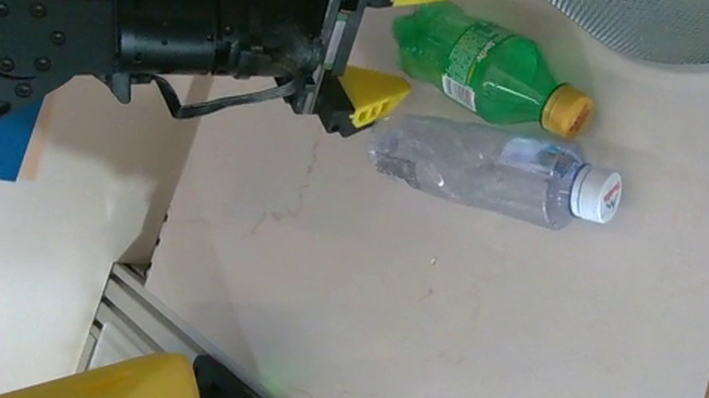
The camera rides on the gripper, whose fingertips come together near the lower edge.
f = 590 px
Compute the lateral displacement of the green bottle at 483,66 from the center of the fingertips. Answer in cm. Count right as positive. Answer: 2.1
If we only count the gripper's forward direction, how far is the green bottle at 483,66 from the fingertips? Answer in cm. Answer: 29.3
